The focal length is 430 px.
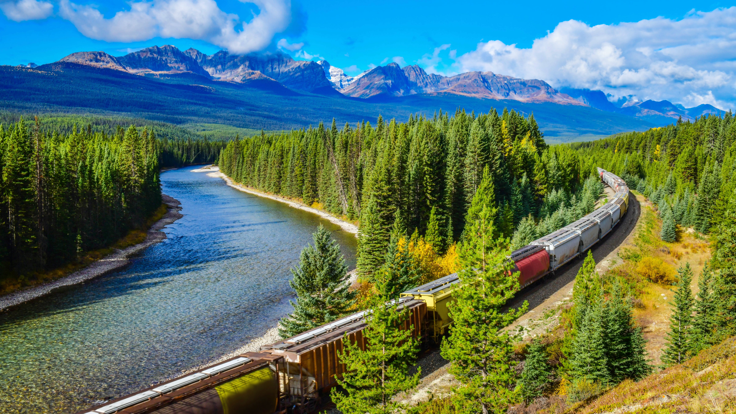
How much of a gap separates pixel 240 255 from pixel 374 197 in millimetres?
20949

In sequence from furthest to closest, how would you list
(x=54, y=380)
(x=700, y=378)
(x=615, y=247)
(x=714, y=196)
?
(x=714, y=196), (x=615, y=247), (x=54, y=380), (x=700, y=378)

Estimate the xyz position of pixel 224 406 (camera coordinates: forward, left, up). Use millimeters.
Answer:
(17000, 5727, -7947)

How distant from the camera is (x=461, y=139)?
2899 inches

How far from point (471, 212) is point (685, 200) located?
156 feet

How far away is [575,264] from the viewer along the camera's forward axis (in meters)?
45.4

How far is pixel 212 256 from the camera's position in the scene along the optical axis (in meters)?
59.0

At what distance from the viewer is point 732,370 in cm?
1440

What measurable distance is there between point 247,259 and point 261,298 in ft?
50.7

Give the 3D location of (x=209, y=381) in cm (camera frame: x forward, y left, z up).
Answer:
(1747, 648, -717)

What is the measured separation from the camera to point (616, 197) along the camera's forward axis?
77375mm

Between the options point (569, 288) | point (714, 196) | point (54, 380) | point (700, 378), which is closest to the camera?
point (700, 378)

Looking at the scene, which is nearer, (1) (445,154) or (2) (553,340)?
(2) (553,340)

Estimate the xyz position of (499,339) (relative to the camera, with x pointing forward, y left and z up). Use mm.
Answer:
(19219, -5936, -5970)

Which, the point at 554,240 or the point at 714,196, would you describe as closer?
the point at 554,240

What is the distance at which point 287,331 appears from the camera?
29156mm

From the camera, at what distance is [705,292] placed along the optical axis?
90.0ft

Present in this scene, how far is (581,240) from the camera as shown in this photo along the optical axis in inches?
1807

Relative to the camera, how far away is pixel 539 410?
784 inches

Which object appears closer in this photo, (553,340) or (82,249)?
(553,340)

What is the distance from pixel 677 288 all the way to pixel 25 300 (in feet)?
212

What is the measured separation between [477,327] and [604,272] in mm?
31472

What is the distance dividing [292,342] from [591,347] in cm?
1521
